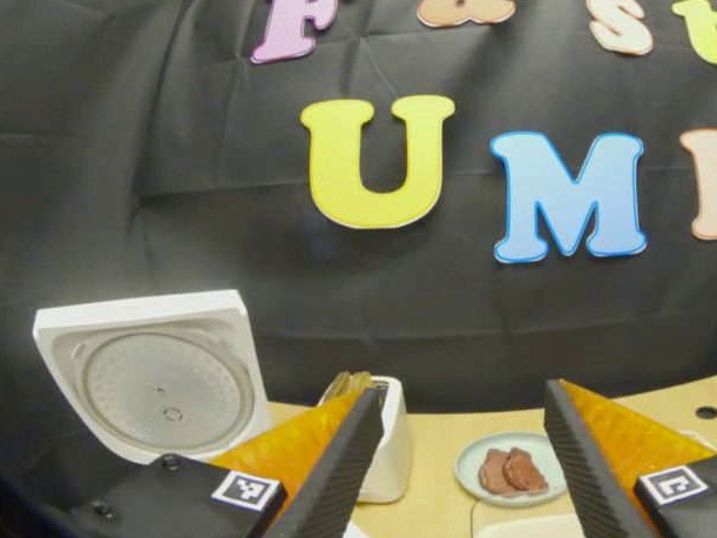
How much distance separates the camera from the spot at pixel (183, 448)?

16.5 in

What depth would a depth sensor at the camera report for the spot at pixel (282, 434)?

4.7 in

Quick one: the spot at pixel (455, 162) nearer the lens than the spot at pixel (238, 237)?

yes

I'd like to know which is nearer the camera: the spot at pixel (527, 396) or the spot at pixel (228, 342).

the spot at pixel (228, 342)

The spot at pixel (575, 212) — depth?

28.6 in

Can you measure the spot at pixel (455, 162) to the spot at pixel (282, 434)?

31.1 in

